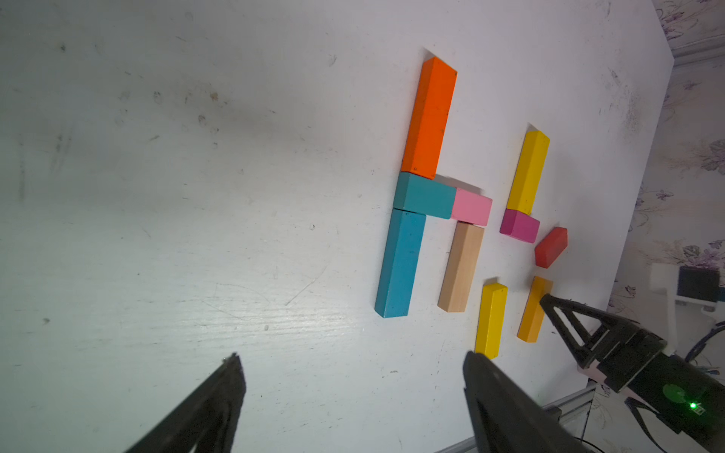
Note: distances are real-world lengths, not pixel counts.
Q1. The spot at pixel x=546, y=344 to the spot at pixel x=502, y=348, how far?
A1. 14.1 centimeters

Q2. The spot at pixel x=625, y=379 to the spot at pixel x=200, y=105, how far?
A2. 45.0 centimeters

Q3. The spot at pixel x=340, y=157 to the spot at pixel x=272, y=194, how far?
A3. 5.6 centimeters

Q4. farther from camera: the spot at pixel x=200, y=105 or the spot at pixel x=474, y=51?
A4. The spot at pixel x=474, y=51

